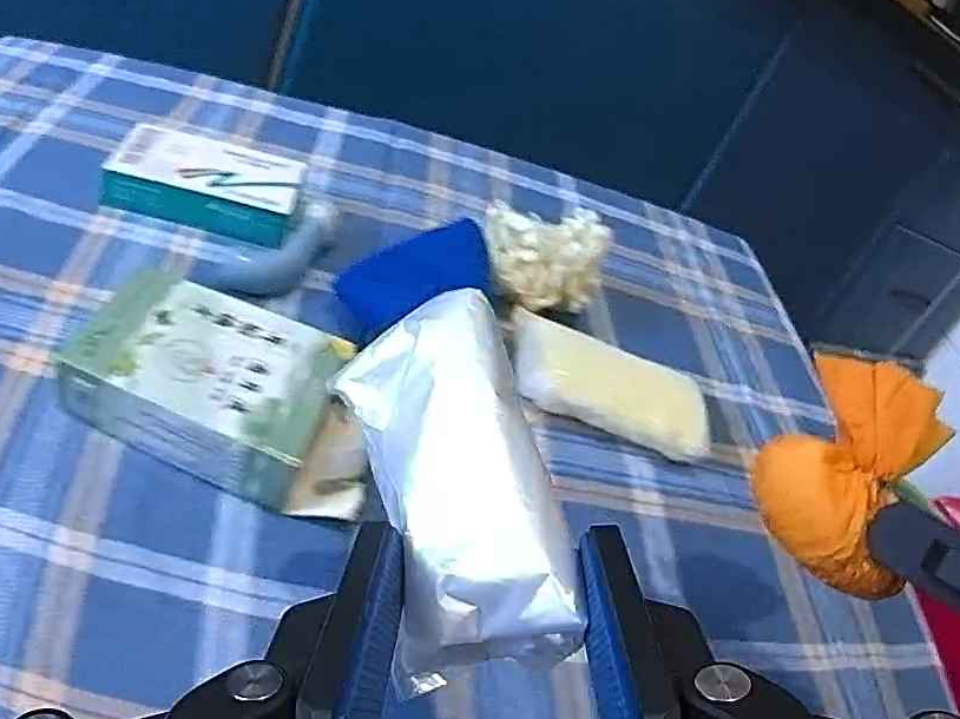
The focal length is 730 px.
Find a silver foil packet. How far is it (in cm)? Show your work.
Position in the image: (464, 482)
Edges: (383, 505), (546, 469)
Apparent span = sqrt((546 - 383)^2 + (505 - 469)^2) = 167 px
True span: about 2.8 cm
Distance = focal length * true span / apparent span = 730 * 2.8 / 167 = 12.2 cm
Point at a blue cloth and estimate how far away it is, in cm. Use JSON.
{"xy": [405, 275], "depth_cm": 28.5}
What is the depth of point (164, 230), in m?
0.293
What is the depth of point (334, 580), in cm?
21.0
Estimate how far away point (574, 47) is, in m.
0.630
